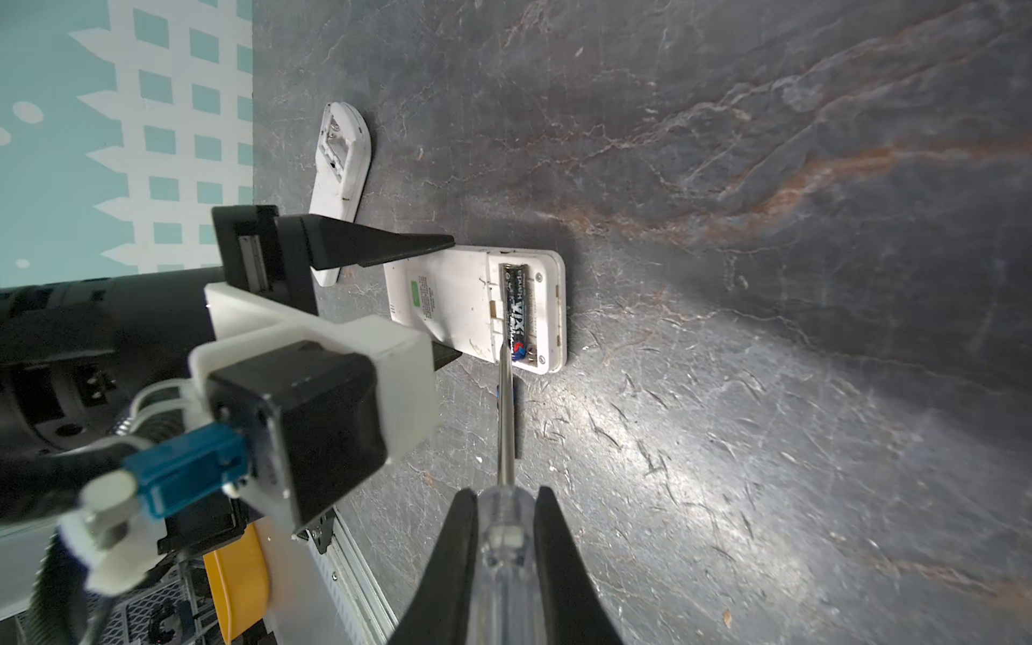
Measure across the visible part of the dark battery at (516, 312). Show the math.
True span: about 4.3 cm
Edge pixels: (514, 265), (519, 360)
Apparent span = sqrt((519 - 514)^2 + (360 - 265)^2) = 95 px
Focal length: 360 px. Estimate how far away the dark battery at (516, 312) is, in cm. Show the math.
Depth = focal length * true span / apparent span = 360 * 4.3 / 95 = 16.3 cm
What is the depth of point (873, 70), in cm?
9.8
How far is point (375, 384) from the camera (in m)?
0.09
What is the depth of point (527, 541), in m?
0.07
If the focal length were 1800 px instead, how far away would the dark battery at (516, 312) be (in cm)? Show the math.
Depth = focal length * true span / apparent span = 1800 * 4.3 / 95 = 81.5 cm
